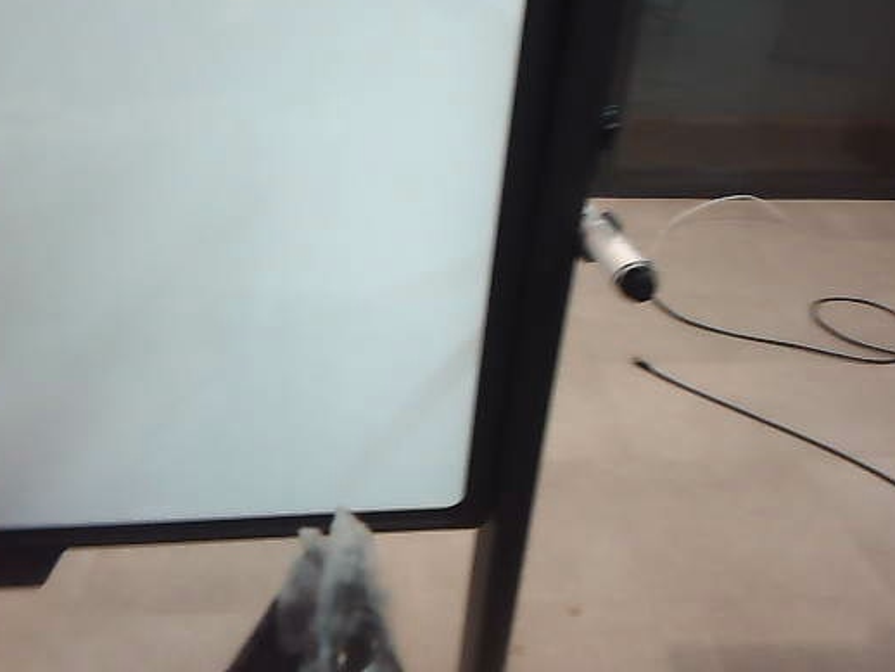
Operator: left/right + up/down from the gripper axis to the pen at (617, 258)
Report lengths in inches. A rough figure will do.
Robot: Right: 4 in, down: 3 in.
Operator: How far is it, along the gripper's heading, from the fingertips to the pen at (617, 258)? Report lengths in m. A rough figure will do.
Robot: 0.21 m.
